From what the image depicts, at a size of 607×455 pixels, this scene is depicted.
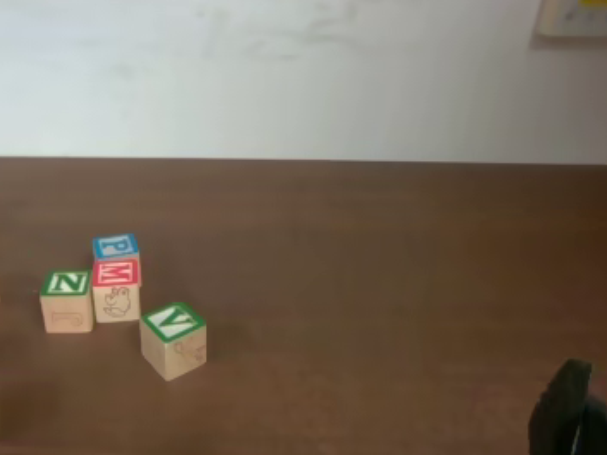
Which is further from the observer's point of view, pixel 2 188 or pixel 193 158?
pixel 193 158

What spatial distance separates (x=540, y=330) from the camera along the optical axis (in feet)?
1.35

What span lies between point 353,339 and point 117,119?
36.4 centimetres

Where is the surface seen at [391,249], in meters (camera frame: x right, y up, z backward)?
(0.071, -0.019, -0.487)

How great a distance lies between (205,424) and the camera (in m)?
0.30

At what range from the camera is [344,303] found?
0.41 metres

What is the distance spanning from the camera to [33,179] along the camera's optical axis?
538 millimetres

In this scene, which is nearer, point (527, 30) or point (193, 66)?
point (193, 66)

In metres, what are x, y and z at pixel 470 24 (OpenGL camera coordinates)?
(0.165, 0.206, -0.594)

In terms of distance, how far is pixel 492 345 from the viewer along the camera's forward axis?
39.0 centimetres

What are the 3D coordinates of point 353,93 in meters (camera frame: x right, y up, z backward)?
(0.051, 0.143, -0.610)

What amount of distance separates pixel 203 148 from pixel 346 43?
0.611 feet

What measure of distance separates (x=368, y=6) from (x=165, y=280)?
1.136 ft

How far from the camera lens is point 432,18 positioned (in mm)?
584

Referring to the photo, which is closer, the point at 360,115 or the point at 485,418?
the point at 485,418

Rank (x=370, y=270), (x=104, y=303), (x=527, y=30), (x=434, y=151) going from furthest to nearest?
(x=434, y=151), (x=527, y=30), (x=370, y=270), (x=104, y=303)

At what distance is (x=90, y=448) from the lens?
276 millimetres

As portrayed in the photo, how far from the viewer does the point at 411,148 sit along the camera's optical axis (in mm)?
653

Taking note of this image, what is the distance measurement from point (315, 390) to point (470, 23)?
1.410ft

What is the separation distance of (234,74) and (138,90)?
0.10 m

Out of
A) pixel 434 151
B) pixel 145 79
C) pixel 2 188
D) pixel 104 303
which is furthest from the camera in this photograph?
pixel 434 151

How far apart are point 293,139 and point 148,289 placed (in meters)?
0.29

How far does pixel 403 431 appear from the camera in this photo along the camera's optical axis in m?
0.32
